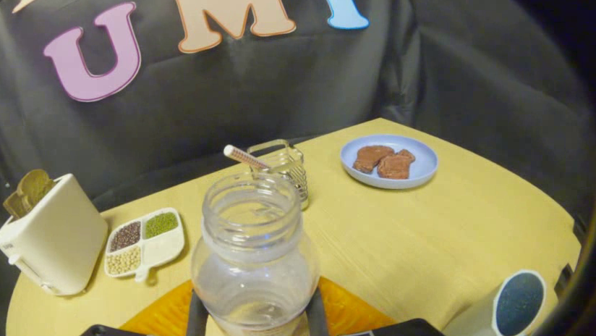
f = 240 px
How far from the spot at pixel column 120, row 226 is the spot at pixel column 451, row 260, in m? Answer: approximately 0.533 meters
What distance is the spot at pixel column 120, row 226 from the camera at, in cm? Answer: approximately 33.0 centimeters
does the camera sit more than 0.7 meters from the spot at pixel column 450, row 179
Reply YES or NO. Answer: NO
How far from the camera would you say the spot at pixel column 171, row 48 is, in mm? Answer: approximately 465 millimeters
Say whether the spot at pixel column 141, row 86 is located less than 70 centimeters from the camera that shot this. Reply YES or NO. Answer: YES
